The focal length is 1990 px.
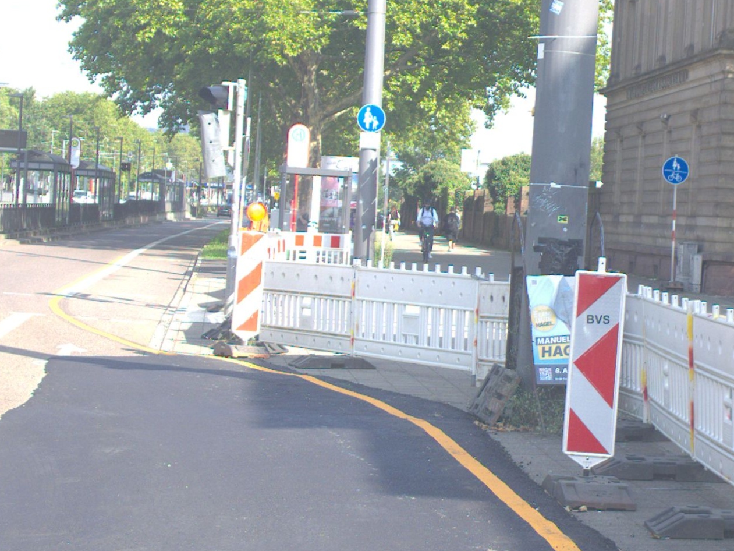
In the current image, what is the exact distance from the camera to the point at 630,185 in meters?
56.9

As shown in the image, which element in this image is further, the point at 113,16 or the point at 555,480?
the point at 113,16

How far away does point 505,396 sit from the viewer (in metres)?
15.0

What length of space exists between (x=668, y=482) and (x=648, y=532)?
107 centimetres

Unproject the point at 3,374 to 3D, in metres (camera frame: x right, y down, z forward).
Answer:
(-3.21, 0.86, 17.68)

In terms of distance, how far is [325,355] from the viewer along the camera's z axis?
20392 millimetres

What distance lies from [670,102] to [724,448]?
40.4 meters

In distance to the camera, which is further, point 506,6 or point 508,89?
point 508,89

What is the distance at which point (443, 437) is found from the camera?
13.1 meters

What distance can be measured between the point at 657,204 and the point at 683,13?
5166mm

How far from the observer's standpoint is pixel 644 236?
5359 centimetres

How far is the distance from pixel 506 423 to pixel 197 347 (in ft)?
24.4

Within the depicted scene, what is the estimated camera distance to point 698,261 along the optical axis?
44713 mm

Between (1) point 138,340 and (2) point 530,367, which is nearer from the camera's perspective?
(2) point 530,367

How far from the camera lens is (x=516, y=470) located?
37.8 feet

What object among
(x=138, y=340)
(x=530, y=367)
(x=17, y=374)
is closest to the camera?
(x=530, y=367)

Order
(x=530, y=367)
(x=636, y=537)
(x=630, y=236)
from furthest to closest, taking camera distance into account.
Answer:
(x=630, y=236)
(x=530, y=367)
(x=636, y=537)

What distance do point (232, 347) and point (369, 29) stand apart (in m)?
48.0

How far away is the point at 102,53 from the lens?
60.4m

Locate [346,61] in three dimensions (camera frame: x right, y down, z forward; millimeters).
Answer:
(-776, -7858, 73653)

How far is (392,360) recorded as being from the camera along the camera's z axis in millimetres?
20444

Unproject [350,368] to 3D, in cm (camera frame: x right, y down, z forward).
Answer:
(-16, 90, 1933)

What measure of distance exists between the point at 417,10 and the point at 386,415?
44129 mm
